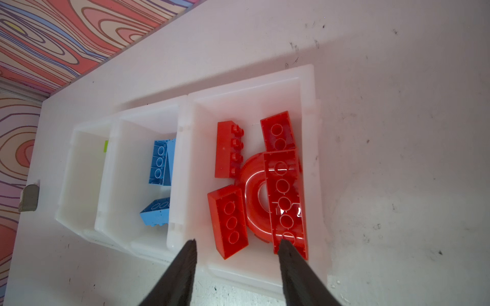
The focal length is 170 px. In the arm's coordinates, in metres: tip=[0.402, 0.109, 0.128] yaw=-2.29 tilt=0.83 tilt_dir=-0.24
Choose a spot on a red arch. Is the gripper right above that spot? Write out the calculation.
Red arch: at (251, 182)
Where the gripper would land: (271, 226)
Offset right in the picture ~ -0.019 m
Offset up in the picture ~ 0.040 m
Picture right, in the arm's axes = (cos(yaw), sin(yaw)) = (cos(-2.29), sin(-2.29)) = (-0.659, -0.752)
Picture up, in the arm's axes = (-sin(yaw), cos(yaw)) = (0.752, -0.659)
Move = offset right * picture right + offset up * picture up = -0.019 * (-0.659, -0.752) + 0.040 * (0.752, -0.659) = (0.043, -0.012) m
New position = tip + move = (0.402, 0.109) + (0.043, -0.012) = (0.445, 0.097) m
Length of the move = sqrt(0.043**2 + (-0.012)**2) = 0.045 m
Lined up (within 0.02 m)? 0.045 >= 0.02, so no
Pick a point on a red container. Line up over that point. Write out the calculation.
Red container: at (251, 88)
Where the gripper would land: (271, 226)
Offset right in the picture ~ 0.002 m
Offset up in the picture ~ 0.112 m
Picture right, in the arm's axes = (cos(yaw), sin(yaw)) = (cos(-2.29), sin(-2.29)) = (-0.659, -0.752)
Picture up, in the arm's axes = (-sin(yaw), cos(yaw)) = (0.752, -0.659)
Move = offset right * picture right + offset up * picture up = 0.002 * (-0.659, -0.752) + 0.112 * (0.752, -0.659) = (0.083, -0.075) m
New position = tip + move = (0.402, 0.109) + (0.083, -0.075) = (0.485, 0.034) m
Length of the move = sqrt(0.083**2 + (-0.075)**2) = 0.112 m
Already lined up (within 0.02 m)? 0.112 >= 0.02, so no
